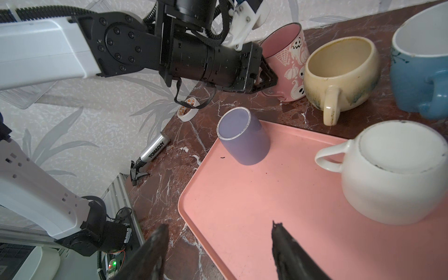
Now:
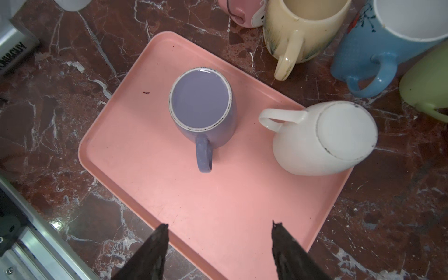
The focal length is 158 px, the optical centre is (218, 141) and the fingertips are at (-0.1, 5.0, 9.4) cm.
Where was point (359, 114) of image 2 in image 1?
[411, 127]
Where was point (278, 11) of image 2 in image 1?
[310, 79]
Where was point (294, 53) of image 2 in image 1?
[332, 101]
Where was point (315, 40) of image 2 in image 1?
[353, 87]
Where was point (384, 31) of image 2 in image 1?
[416, 58]
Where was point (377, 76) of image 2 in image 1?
[436, 94]
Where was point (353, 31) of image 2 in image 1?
[391, 68]
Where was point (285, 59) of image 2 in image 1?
[326, 108]
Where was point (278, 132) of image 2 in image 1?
[341, 172]
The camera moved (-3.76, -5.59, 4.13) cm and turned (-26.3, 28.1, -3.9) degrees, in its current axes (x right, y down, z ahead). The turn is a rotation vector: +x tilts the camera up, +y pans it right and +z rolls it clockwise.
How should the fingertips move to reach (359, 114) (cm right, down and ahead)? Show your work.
In image 1: (411, 127)
Lens distortion: small
Corrected for the turn = (411, 127) rotated by (26.3, -28.1, 3.9) degrees = (296, 72)
Parallax in x = 296 - 359 = -63 px
Pixels from centre = 296 - 218 = 78 px
Depth = (focal length × move right - pixels from centre × move ahead) / parallax = (158 × (-3.76) - 78 × 4.13) / (-63) = (-594.08 - 322.14) / (-63) = -916.22 / (-63) = 14.5 cm
Right of the camera ≈ 13.1 cm
Down from the camera ≈ -2.3 cm
Offset = (right, down, depth) - fingertips = (13.1, -2.3, 14.5) - (-0.1, 5.0, 9.4) = (13.2, -7.3, 5.1) cm
If I closed now, would that point be between the fingertips? no
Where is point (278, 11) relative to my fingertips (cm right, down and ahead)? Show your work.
In image 1: (310, 79)
Lens distortion: small
Corrected for the turn = (310, 79) rotated by (26.3, -28.1, 3.9) degrees = (243, -4)
Parallax in x = 243 - 278 = -35 px
Pixels from centre = 243 - 218 = 25 px
Depth = (focal length × move right - pixels from centre × move ahead) / parallax = (158 × (-3.76) - 25 × 4.13) / (-35) = (-594.08 - 103.25) / (-35) = -697.33 / (-35) = 19.9 cm
Right of the camera ≈ 7.6 cm
Down from the camera ≈ -15.4 cm
Offset = (right, down, depth) - fingertips = (7.6, -15.4, 19.9) - (-0.1, 5.0, 9.4) = (7.7, -20.4, 10.5) cm
If I closed now, would that point be between the fingertips? no
